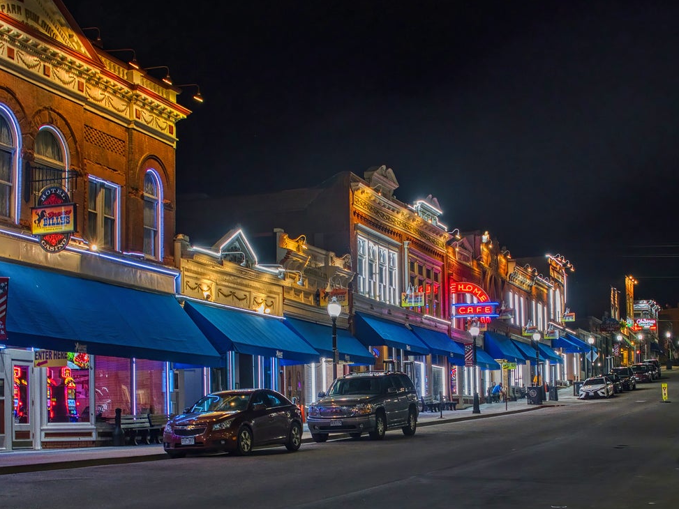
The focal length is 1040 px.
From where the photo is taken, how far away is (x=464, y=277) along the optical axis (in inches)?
2591

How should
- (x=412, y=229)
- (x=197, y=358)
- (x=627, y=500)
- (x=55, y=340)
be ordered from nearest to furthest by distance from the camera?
(x=627, y=500), (x=55, y=340), (x=197, y=358), (x=412, y=229)

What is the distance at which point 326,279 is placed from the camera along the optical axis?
147 feet

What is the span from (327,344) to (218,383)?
8009 millimetres

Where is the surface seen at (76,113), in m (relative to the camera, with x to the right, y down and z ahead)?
(-7.46, -4.01, 29.46)

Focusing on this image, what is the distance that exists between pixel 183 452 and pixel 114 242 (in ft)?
31.2

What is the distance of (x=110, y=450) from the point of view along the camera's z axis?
26.0 m

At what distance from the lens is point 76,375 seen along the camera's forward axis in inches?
1136

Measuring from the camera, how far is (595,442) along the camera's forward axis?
26724 mm

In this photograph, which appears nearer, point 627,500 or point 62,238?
point 627,500

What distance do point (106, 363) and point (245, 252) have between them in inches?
359

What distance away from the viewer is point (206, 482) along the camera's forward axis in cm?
1702

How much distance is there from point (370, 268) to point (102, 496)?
118ft

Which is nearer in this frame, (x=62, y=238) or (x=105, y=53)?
(x=62, y=238)

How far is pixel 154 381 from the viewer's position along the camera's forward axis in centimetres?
3177

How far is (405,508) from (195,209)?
36429 millimetres

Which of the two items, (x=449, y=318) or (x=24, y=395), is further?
(x=449, y=318)

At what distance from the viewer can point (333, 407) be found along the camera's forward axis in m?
29.1

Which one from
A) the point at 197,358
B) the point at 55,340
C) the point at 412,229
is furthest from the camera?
the point at 412,229

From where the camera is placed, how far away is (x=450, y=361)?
195ft

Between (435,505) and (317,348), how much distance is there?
2636 cm

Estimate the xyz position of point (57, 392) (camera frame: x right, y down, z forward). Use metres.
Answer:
(-7.65, 3.74, 28.32)

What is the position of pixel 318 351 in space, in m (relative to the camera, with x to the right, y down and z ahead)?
(-0.81, 3.72, 40.14)
